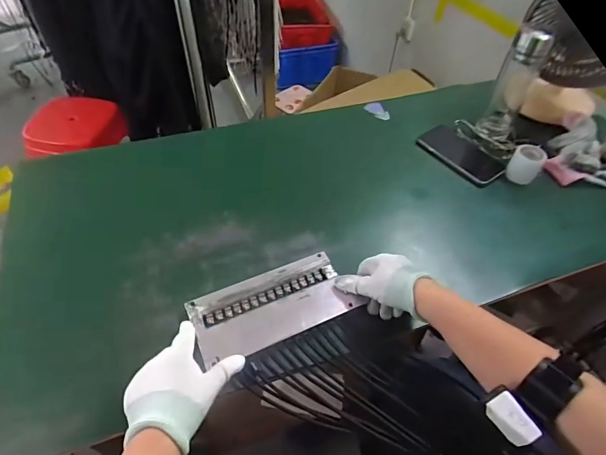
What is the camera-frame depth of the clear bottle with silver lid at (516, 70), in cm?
71.4
